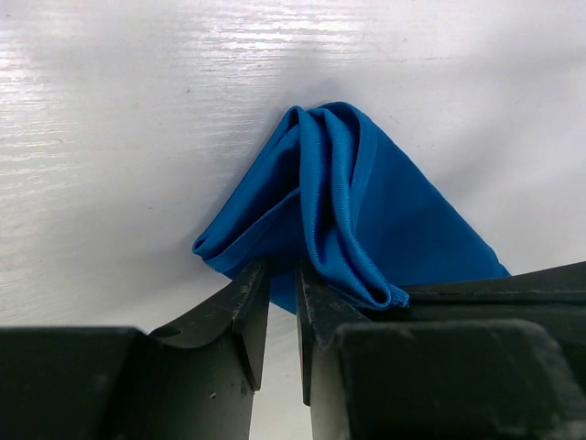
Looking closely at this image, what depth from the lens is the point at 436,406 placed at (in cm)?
3.0

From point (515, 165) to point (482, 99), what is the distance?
0.059 metres

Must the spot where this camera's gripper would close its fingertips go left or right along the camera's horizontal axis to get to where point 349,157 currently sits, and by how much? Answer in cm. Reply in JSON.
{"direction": "right", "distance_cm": 2.6}

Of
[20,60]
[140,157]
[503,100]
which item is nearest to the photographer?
[20,60]

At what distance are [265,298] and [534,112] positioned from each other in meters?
0.206

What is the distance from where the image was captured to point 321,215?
0.126 meters

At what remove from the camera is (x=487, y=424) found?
2.9 centimetres

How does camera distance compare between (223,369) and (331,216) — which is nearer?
(223,369)

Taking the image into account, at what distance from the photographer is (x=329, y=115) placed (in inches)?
5.57

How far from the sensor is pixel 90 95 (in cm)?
11.7

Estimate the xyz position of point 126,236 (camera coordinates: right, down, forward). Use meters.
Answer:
(-0.065, 0.004, 0.138)

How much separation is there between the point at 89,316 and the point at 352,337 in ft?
0.465

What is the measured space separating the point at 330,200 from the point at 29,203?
0.103 m

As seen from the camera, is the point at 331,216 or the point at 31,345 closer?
the point at 31,345

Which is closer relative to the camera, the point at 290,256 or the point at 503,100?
the point at 290,256

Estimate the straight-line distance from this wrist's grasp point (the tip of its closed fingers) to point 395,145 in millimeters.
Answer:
77

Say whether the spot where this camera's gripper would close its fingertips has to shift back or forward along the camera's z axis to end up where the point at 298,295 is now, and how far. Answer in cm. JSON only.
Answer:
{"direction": "back", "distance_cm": 3.8}

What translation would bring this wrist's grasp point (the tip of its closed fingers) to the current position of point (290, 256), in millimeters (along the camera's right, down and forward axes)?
(4, -3, 4)

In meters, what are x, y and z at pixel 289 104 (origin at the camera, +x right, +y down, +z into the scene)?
(-0.002, -0.050, 0.149)

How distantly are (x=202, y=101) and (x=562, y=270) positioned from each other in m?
0.131

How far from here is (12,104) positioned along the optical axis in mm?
109

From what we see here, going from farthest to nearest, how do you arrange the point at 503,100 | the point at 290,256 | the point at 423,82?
the point at 503,100
the point at 423,82
the point at 290,256

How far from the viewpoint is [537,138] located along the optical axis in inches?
9.10

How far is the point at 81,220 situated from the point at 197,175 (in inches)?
1.75

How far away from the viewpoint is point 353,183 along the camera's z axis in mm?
132

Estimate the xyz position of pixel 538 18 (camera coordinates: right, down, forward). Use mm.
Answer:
(134, -113, 195)

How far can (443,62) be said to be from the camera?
0.580ft
